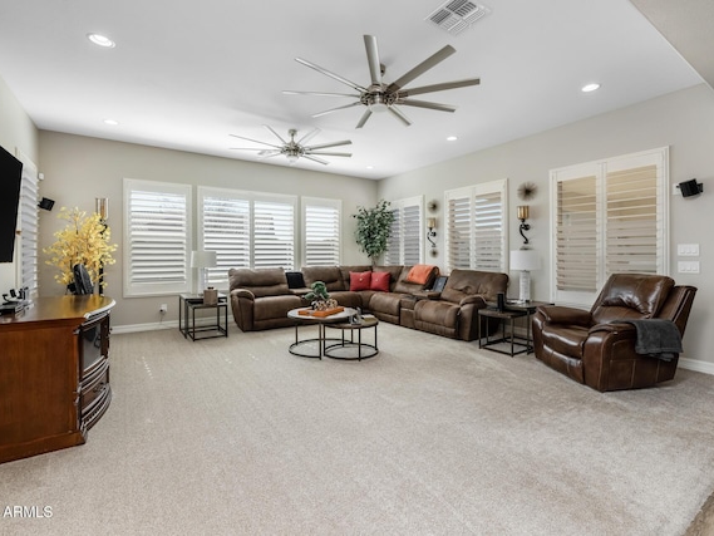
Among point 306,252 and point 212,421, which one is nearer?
point 212,421

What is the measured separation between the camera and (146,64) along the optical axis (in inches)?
136

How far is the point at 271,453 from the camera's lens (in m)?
2.31

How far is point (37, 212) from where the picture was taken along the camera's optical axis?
5.05 metres

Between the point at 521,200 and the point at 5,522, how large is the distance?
594 cm

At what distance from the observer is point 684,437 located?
8.07ft

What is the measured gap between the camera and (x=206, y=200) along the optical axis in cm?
649

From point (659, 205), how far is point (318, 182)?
18.5 feet

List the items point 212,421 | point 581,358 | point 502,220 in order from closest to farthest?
point 212,421
point 581,358
point 502,220

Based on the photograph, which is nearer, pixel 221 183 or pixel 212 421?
pixel 212 421

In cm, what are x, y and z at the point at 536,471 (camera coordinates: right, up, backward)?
(101, -114, -209)

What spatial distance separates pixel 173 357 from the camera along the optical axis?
14.7 feet

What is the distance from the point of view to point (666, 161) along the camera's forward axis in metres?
4.01

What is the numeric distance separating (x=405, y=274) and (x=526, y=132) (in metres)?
3.21

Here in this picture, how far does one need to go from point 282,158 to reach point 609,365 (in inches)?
225

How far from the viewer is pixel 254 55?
3.28 meters

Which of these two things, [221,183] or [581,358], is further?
[221,183]

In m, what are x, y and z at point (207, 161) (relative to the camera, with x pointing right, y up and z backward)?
(-2.57, 1.84, -6.54)

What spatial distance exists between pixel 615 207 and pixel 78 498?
18.0 feet

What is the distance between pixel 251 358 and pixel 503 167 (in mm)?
4583

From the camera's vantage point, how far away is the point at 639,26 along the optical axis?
109 inches

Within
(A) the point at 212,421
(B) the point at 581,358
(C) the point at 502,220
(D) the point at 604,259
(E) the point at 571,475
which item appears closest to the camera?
(E) the point at 571,475

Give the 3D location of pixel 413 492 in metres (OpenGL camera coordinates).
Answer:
(0.29, -1.15, -1.91)
